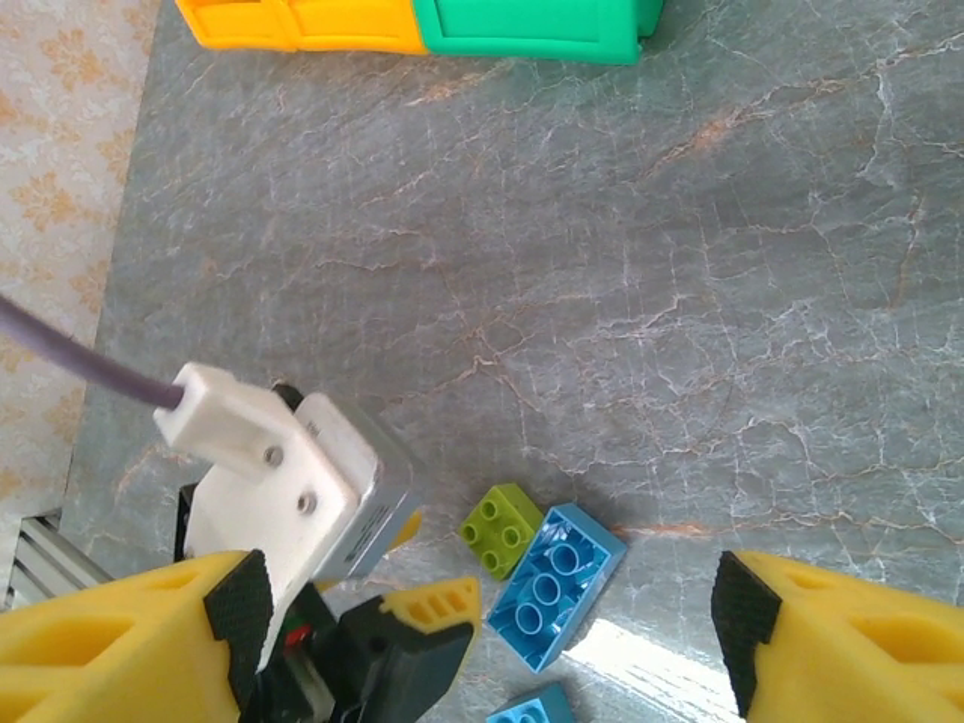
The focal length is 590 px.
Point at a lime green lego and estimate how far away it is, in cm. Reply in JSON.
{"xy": [503, 529], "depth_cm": 26.8}
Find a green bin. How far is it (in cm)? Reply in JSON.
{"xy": [527, 27], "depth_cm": 26.5}
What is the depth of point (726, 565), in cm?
9.0
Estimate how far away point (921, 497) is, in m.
0.200
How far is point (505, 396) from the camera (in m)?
0.296
